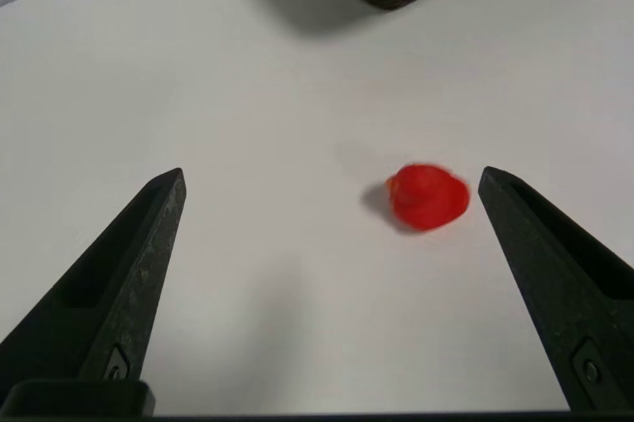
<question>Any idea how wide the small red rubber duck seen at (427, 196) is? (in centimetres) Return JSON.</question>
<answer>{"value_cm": 5.0}</answer>
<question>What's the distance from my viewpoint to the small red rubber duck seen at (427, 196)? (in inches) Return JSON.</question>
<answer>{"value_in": 10.4}</answer>
